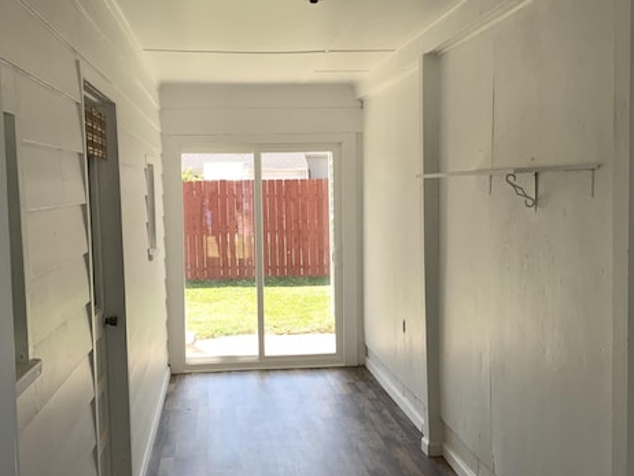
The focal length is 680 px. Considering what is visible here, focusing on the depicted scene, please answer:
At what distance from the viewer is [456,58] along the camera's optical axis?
371 cm

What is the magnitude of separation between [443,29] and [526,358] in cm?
177

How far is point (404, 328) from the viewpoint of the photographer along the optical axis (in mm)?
4784

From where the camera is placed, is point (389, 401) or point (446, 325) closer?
point (446, 325)

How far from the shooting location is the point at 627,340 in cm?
201

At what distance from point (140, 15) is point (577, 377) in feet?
8.40

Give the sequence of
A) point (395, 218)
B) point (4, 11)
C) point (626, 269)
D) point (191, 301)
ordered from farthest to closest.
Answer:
point (191, 301), point (395, 218), point (626, 269), point (4, 11)

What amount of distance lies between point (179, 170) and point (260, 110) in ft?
2.80

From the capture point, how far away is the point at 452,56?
12.4 feet

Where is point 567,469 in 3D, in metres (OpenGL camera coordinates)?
(0.94, -0.87, -2.59)

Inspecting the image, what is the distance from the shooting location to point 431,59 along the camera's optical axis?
13.1ft

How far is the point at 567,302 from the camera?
101 inches

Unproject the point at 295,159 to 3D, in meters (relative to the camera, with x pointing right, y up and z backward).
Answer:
(-0.19, 0.68, -5.95)

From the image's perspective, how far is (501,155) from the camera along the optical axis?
3.13 m

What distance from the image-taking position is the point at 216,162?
583cm

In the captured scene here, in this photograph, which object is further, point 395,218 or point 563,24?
point 395,218

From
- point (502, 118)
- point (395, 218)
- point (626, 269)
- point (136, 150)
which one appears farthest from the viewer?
point (395, 218)

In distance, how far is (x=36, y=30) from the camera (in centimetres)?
177

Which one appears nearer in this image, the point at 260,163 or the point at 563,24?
the point at 563,24

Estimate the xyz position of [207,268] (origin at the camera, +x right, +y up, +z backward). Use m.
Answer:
(-0.95, -0.26, -5.88)

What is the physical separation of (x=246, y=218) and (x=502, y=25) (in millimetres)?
3267

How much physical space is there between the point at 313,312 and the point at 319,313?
2.0 inches

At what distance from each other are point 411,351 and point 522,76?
2.27 m
